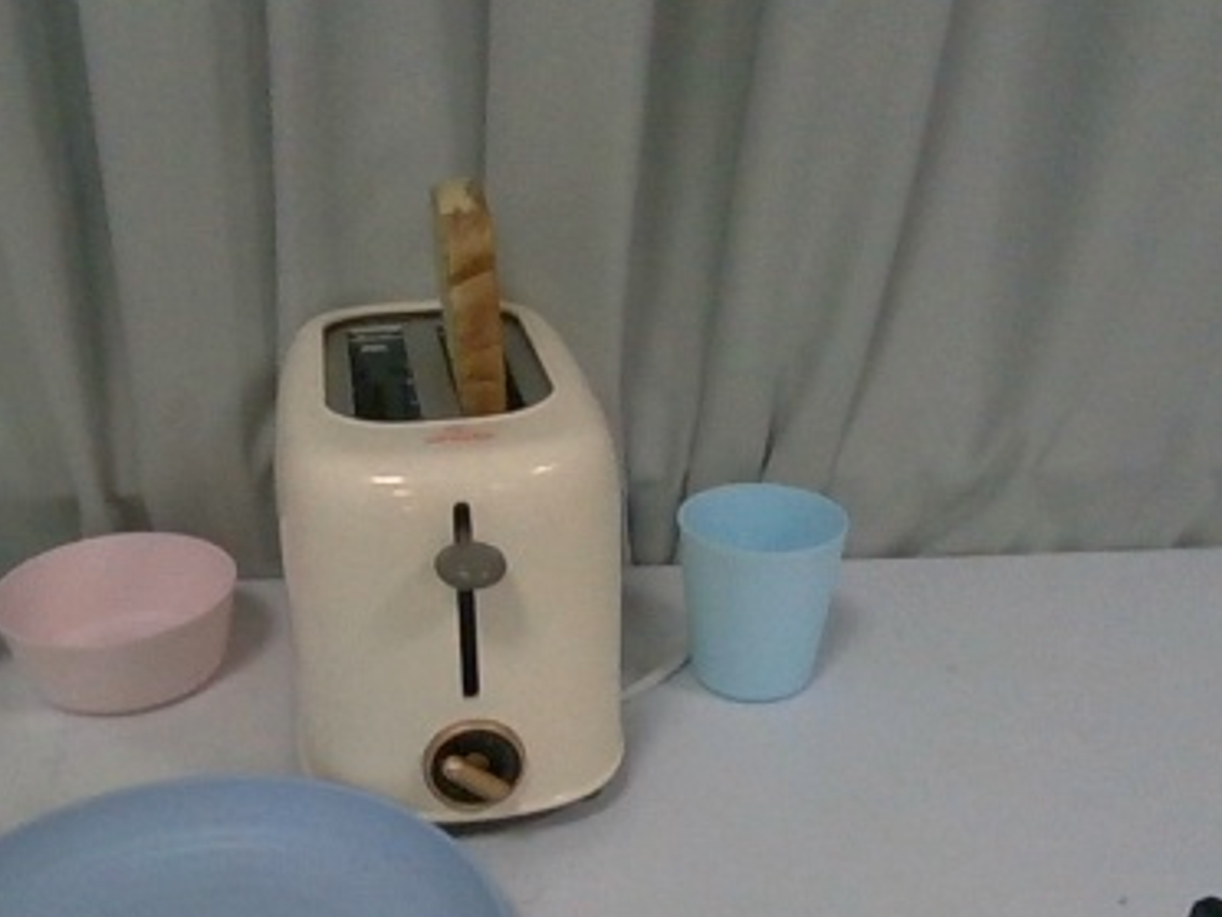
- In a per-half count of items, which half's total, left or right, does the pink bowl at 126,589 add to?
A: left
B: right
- A
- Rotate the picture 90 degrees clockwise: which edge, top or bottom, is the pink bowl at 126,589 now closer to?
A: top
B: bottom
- A
